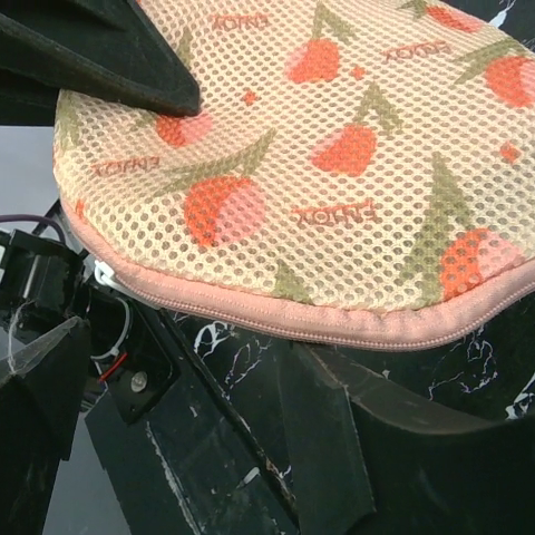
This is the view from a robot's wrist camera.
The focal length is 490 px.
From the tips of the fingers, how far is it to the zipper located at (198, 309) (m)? The straight-line distance between the gripper tips and the zipper located at (198, 309) is 0.027 metres.
